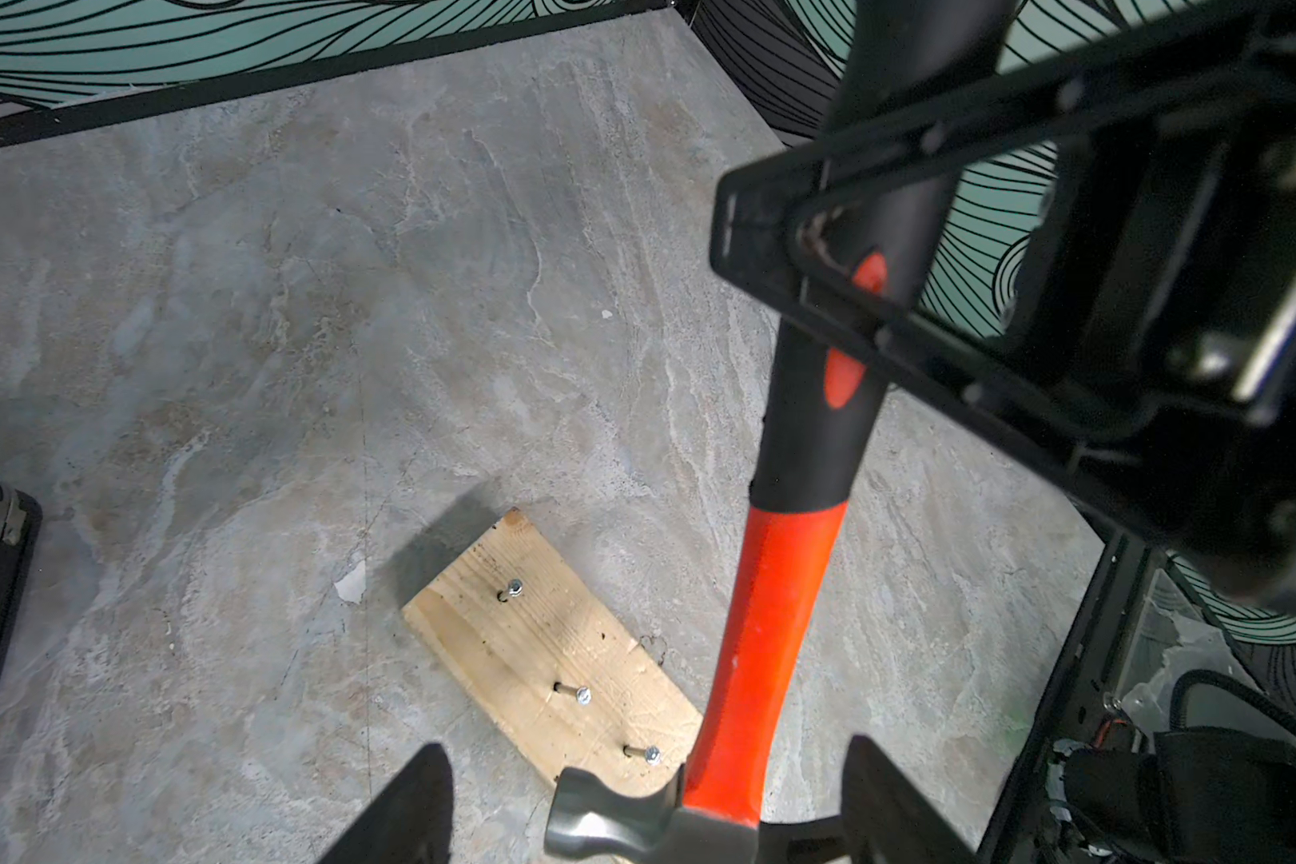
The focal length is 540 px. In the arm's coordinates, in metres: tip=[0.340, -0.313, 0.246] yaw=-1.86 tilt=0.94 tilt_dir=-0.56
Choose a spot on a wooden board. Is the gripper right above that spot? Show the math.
Wooden board: at (537, 639)
Spot straight below the gripper: (510, 727)
Gap right in the image ≈ 0.009 m
Gap up in the image ≈ 0.038 m
Image right, in the arm's axes = (cos(yaw), sin(yaw)) = (cos(-1.86), sin(-1.86)) = (-0.285, -0.958)
Image up, in the arm's axes = (-sin(yaw), cos(yaw)) = (0.958, -0.285)
Move = gap right × image right + gap up × image up = 0.009 × (-0.285, -0.958) + 0.038 × (0.958, -0.285) = (0.034, -0.019) m
New position = tip + move = (0.340, -0.313) + (0.034, -0.019) = (0.374, -0.332) m
Distance to move = √(0.034² + (-0.019)²) = 0.039 m
Lined up (within 0.02 m)? 0.039 ≥ 0.02, so no
